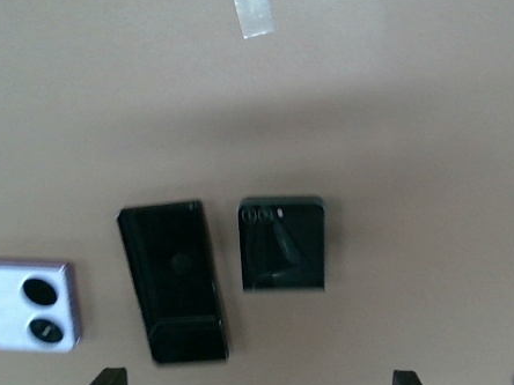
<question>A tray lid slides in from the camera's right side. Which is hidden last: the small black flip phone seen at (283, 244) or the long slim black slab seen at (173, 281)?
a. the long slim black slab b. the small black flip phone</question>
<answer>a</answer>
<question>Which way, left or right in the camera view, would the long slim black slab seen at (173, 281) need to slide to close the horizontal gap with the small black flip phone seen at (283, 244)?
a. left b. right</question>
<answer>b</answer>
